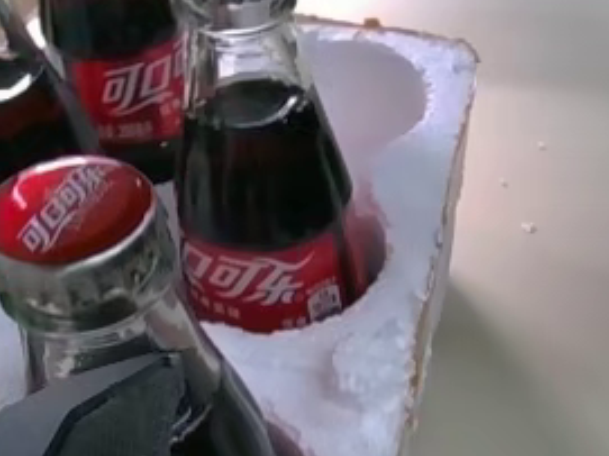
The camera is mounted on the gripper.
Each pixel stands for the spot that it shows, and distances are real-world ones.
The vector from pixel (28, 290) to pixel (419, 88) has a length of 20.1 centimetres.
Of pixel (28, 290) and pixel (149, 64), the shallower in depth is pixel (28, 290).
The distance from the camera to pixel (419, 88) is 30.7 centimetres.
